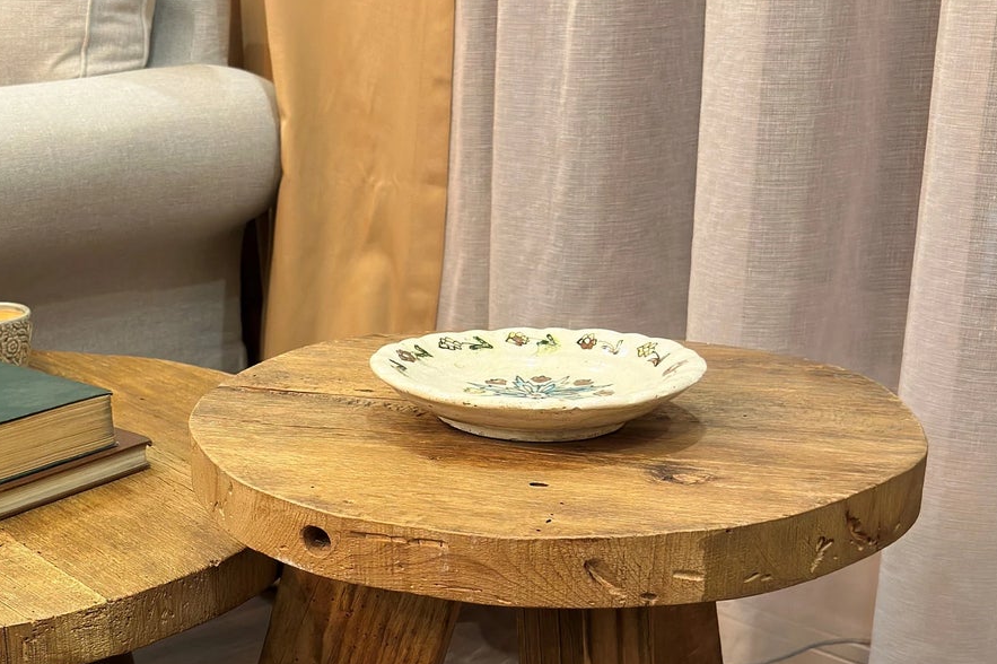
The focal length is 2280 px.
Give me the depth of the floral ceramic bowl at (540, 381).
approximately 148.6 centimeters

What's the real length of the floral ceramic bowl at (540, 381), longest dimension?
approximately 21.8 centimeters

